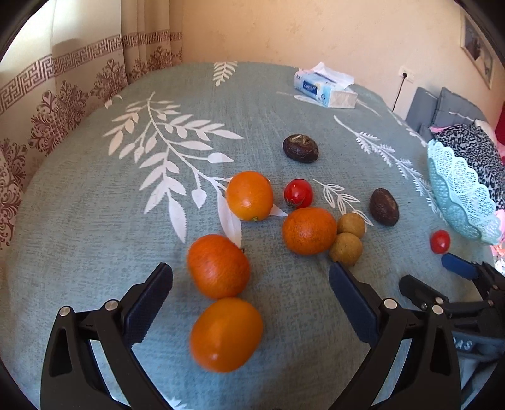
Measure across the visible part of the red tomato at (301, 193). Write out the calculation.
Physical size: about 2.5 cm
Edge pixels: (283, 193), (312, 193)
Size in the image = 312 - 283 = 29 px
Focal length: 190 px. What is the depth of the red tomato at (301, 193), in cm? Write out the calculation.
Distance = focal length * physical size / size in the image = 190 * 2.5 / 29 = 16.4 cm
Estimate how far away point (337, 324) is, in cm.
10.6
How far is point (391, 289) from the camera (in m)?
0.120
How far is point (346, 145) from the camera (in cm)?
24.8
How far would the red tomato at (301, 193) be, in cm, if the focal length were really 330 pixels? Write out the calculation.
Distance = focal length * physical size / size in the image = 330 * 2.5 / 29 = 28.4 cm
